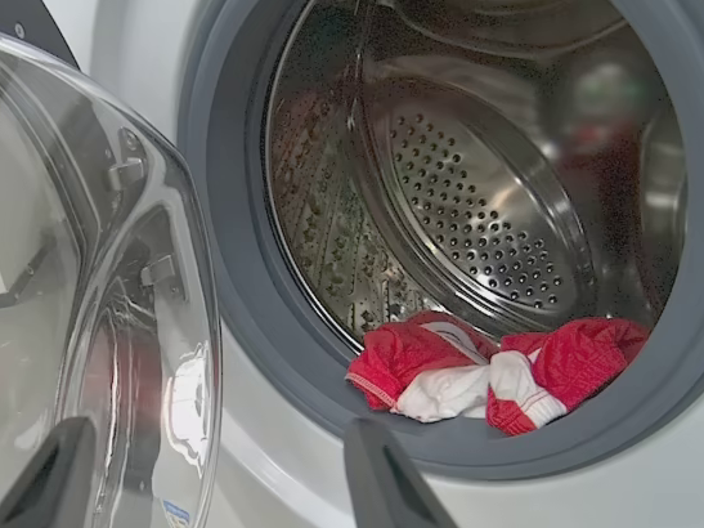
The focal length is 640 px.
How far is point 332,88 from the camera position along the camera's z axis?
67.0 centimetres

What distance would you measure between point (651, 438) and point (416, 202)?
0.44 m

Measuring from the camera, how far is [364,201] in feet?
2.39

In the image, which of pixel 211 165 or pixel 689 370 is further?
pixel 211 165

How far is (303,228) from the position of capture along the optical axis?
59.8cm

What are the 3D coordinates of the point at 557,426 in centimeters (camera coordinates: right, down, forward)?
(10.7, 8.7, 35.8)

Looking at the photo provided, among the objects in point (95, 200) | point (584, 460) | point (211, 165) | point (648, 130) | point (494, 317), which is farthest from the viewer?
point (494, 317)

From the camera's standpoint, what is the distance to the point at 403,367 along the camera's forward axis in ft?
1.54

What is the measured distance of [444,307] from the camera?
74.0 centimetres

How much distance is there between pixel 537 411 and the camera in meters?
0.38

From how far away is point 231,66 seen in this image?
403 millimetres

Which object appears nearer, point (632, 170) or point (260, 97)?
point (260, 97)

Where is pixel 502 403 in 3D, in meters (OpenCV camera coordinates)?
(0.088, 0.084, 0.398)

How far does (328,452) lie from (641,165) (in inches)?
15.13

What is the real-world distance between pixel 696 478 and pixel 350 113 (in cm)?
48.5

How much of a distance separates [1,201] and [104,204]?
50 mm

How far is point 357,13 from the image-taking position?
25.40 inches

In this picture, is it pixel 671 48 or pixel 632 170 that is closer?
pixel 671 48

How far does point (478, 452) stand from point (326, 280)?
273mm

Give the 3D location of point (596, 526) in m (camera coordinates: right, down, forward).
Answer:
(0.132, 0.144, 0.367)

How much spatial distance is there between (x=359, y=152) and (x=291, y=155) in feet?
0.41

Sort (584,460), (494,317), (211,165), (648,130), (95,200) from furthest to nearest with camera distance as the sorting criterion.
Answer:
(494,317) → (648,130) → (211,165) → (584,460) → (95,200)

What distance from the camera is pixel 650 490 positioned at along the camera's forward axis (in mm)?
344
